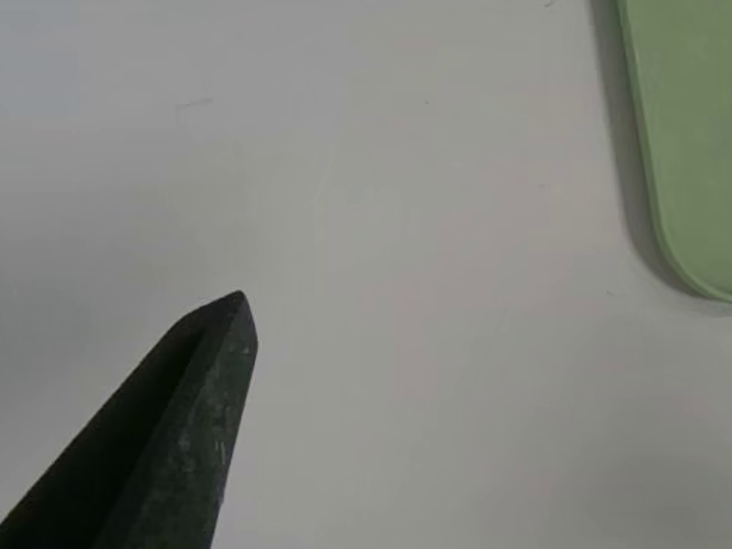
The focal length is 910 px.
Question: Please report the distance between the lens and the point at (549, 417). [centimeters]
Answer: 31 cm.

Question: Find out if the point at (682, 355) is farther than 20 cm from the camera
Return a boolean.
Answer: True

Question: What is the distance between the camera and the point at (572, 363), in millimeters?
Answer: 310 mm.

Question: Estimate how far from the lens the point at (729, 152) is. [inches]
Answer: 13 in.

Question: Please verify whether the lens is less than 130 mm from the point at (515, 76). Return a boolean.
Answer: False

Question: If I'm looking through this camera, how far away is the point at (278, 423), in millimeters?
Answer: 302 mm.

